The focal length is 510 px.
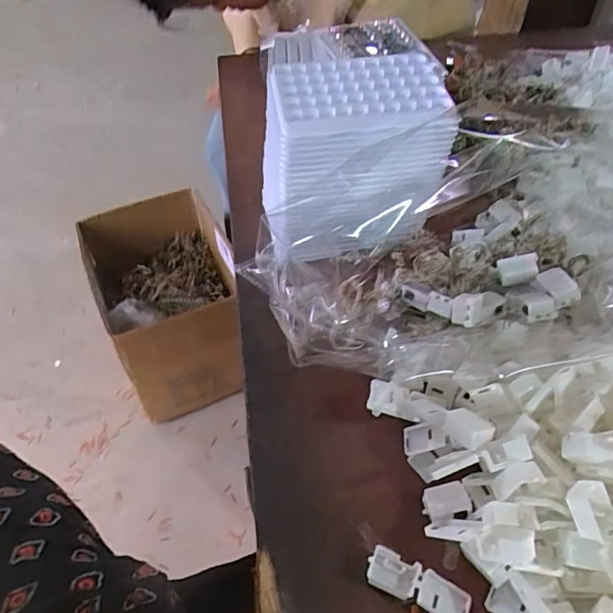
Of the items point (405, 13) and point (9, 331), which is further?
point (9, 331)

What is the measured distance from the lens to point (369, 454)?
32.8 cm

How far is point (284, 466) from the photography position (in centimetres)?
32.5

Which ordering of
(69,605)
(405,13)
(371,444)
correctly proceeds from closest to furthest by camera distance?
(69,605) < (371,444) < (405,13)

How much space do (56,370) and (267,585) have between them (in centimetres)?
110.2

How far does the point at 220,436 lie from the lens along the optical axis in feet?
3.638

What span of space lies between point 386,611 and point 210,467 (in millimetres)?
834

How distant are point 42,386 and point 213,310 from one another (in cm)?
53.9

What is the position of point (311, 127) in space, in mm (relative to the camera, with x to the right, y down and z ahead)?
(3, -123, 349)

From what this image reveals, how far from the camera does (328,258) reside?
429 mm

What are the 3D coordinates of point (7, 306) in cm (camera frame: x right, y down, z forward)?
(-82.0, -0.1, 139.0)

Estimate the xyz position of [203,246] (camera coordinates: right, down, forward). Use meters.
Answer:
(-0.250, -0.145, 1.227)

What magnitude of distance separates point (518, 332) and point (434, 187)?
0.136 meters

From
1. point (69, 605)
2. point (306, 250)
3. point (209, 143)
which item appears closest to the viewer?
point (69, 605)

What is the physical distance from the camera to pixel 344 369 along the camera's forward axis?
358 millimetres

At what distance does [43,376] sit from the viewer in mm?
1203

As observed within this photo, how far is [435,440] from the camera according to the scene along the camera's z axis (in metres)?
0.319

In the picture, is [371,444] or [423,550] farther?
[371,444]

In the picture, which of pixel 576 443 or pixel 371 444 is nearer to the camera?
pixel 576 443

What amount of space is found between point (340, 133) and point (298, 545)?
0.270 m

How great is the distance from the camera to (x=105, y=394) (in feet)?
3.806

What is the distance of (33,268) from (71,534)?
56.87 inches

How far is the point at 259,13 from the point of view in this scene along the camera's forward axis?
84.3 centimetres
